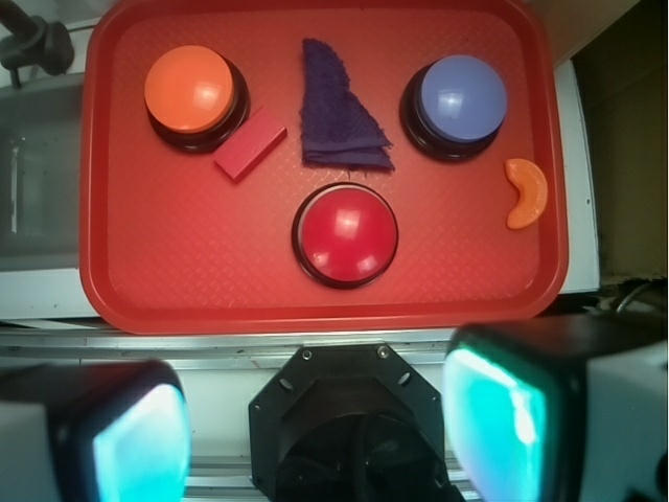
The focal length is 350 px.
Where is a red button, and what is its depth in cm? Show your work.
Pixel: (345, 233)
Edge pixels: (299, 259), (392, 212)
Apparent size = sqrt((392 - 299)^2 + (259 - 212)^2) = 104 px
Physical size ≈ 7.7 cm
Depth = focal length * physical size / apparent size = 350 * 7.7 / 104 = 25.9 cm
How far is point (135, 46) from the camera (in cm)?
28.6
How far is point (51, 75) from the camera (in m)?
0.285
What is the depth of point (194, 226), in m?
0.281
